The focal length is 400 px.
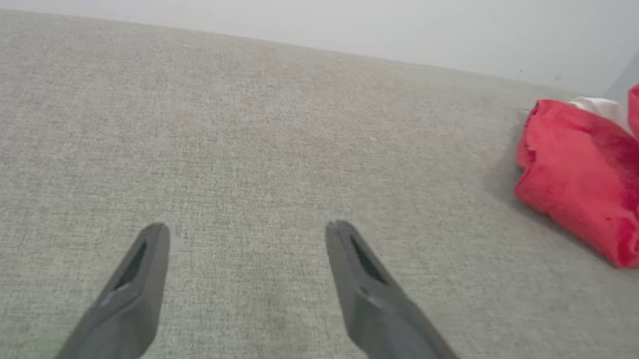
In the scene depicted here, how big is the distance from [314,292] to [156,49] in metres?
0.220

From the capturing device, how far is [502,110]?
12.86 inches

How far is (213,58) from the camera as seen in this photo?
0.287 m

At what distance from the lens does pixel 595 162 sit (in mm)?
264

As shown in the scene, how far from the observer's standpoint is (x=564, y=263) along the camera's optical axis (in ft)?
0.689

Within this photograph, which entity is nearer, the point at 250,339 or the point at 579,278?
the point at 250,339

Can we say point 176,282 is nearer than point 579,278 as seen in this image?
Yes

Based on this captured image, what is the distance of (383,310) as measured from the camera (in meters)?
0.079

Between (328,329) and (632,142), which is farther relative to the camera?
(632,142)

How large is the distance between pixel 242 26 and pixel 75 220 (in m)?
0.395

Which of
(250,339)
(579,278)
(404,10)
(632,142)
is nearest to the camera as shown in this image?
(250,339)

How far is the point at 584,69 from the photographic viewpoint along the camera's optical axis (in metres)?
0.685

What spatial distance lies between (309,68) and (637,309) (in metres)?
0.236

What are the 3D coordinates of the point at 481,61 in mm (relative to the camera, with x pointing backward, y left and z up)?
(-620, -232, 172)

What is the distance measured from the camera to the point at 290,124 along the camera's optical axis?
0.238 metres

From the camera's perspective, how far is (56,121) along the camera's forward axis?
189mm

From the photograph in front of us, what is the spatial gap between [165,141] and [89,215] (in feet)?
0.197

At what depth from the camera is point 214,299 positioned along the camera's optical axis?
0.468 feet

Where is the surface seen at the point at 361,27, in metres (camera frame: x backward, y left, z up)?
(-0.532, -0.053, 0.199)

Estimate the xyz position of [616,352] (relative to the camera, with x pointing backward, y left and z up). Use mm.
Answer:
(-181, -121, -71)

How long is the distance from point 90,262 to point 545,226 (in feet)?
0.725

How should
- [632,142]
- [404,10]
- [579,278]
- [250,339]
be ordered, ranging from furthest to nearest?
[404,10] > [632,142] > [579,278] > [250,339]

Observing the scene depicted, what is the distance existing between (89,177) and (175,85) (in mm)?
98
